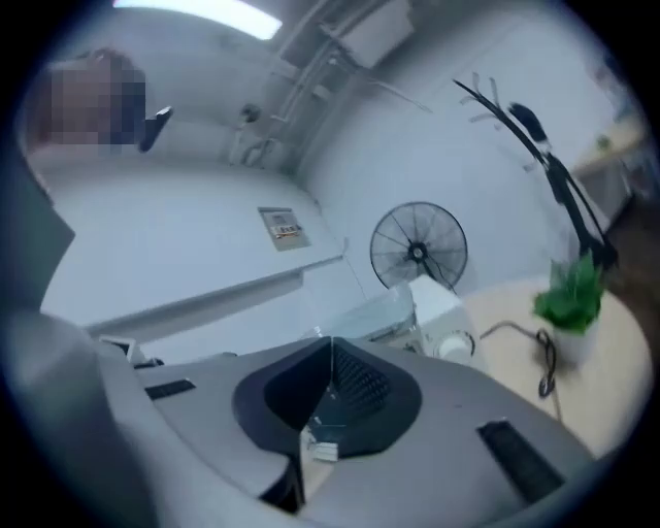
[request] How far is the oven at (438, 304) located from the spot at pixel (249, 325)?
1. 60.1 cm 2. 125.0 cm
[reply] 2
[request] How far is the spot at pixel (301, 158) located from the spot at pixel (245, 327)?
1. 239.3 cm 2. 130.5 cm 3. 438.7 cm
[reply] 1
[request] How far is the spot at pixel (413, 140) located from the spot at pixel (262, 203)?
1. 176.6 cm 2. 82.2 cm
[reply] 1
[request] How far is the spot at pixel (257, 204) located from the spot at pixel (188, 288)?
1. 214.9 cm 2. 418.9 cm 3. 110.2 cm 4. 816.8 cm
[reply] 3
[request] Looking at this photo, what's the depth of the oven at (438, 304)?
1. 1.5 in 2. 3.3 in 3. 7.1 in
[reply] 3
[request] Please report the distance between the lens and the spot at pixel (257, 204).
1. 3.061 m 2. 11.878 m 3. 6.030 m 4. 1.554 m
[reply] 4
